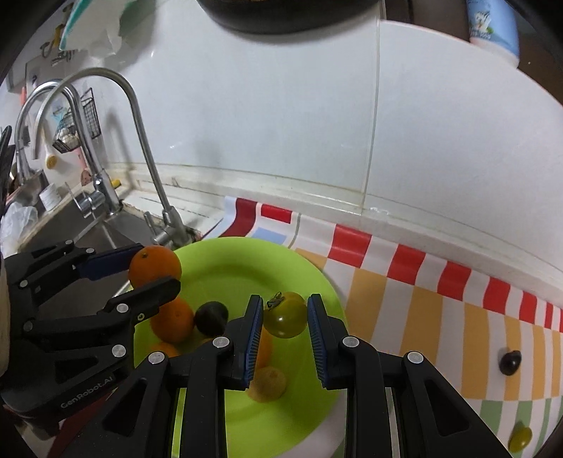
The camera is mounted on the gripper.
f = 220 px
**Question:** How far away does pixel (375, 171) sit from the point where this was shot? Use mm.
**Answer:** 202 millimeters

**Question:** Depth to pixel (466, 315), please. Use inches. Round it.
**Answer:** 6 inches

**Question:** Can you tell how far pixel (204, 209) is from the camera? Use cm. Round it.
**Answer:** 33 centimeters

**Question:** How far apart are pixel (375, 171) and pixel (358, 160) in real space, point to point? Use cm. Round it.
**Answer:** 2 centimeters

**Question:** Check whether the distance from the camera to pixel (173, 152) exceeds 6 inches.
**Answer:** yep

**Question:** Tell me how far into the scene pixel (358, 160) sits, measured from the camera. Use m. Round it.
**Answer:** 0.20 meters

